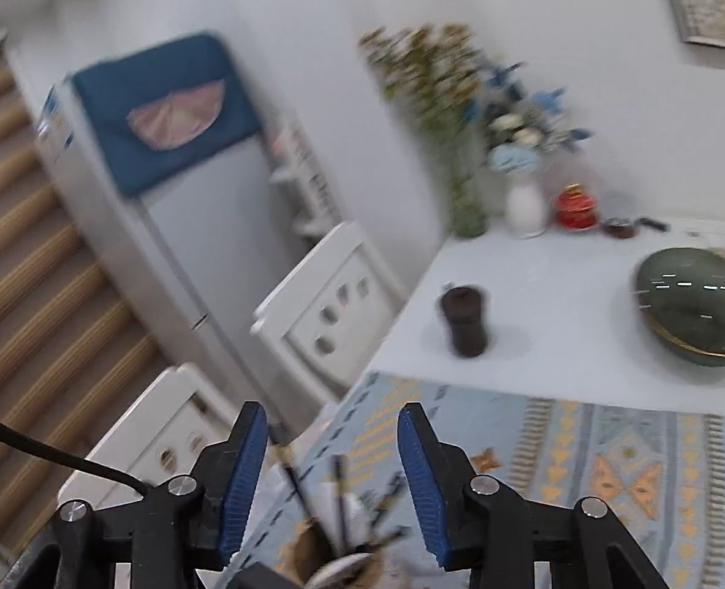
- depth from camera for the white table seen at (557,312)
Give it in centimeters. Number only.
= 59.5
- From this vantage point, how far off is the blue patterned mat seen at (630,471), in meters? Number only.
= 0.325
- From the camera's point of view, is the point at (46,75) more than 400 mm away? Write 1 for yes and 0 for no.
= 1
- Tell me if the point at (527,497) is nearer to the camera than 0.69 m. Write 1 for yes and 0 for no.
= 1
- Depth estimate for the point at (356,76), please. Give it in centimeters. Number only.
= 69.1
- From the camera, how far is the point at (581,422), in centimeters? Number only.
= 41.1
